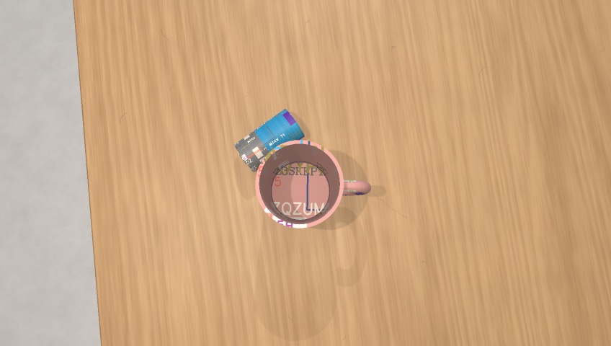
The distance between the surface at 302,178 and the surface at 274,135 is 0.055 meters.
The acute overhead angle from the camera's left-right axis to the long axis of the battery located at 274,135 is 36°.
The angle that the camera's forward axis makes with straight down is 6°.
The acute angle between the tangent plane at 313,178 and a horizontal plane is 0°.
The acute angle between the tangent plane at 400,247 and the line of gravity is 90°.
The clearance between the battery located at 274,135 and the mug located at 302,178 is 0.007 meters.
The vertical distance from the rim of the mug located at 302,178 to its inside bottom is 0.086 meters.
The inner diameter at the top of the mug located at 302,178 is 0.065 meters.
